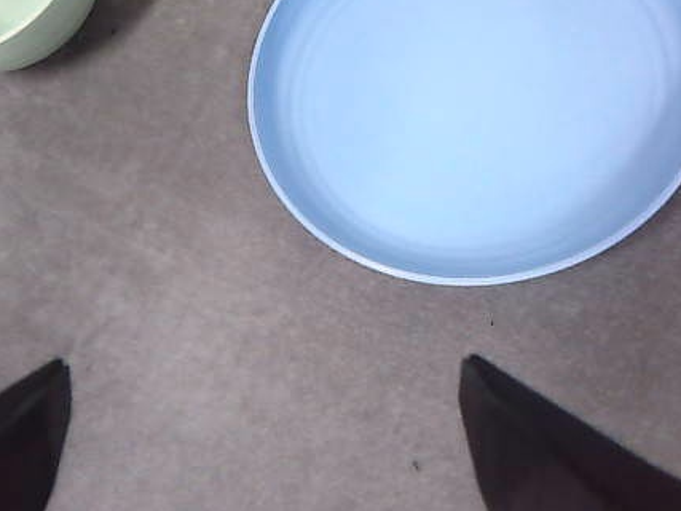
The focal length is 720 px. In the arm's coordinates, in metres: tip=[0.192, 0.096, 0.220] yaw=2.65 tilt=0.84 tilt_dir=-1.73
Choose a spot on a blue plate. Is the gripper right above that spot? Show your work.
Blue plate: pixel (484, 79)
Going straight down, the gripper lands at: (426, 465)
Gap right in the picture ≈ 0.042 m
Gap up in the picture ≈ 0.170 m
Picture right, in the arm's axes = (cos(yaw), sin(yaw)) = (cos(2.65), sin(2.65)) = (-0.882, 0.472)
Picture up, in the arm's axes = (-sin(yaw), cos(yaw)) = (-0.472, -0.882)
Move = gap right × picture right + gap up × picture up = 0.042 × (-0.882, 0.472) + 0.170 × (-0.472, -0.882) = (-0.117, -0.130) m
Target = tip + move = (0.192, 0.096) + (-0.117, -0.130) = (0.075, -0.034) m
Length of the move = √((-0.117)² + (-0.130)²) = 0.175 m
Lined up (within 0.02 m)? 0.175 ≥ 0.02, so no
